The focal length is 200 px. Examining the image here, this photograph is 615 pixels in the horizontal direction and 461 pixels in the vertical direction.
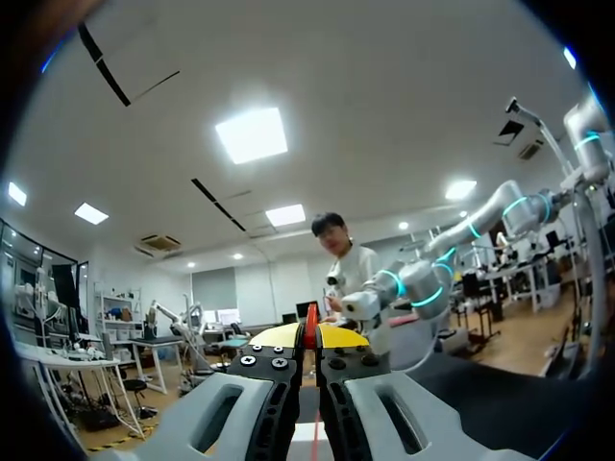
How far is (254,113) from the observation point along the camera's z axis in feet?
4.746

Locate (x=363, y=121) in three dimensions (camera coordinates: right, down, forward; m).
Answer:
(0.527, -1.185, 1.793)

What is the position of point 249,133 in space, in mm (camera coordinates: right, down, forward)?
(-571, -951, 1620)

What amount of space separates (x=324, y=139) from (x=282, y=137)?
458 millimetres

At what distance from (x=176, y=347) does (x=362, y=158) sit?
4398 mm

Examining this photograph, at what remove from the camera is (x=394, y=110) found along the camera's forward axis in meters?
1.662

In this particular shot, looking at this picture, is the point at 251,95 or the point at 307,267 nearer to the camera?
the point at 251,95

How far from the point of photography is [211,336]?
14.775 feet

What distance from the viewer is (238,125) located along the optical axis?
150.1cm

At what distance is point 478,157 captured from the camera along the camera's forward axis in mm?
2434

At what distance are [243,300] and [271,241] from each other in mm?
2224

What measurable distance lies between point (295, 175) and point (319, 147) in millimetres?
530

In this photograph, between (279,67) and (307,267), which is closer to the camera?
(279,67)

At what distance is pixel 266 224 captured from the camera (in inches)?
143.10

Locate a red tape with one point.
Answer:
(309,331)

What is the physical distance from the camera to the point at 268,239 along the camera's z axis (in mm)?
4126

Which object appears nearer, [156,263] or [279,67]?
[279,67]

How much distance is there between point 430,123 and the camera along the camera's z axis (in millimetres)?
1816
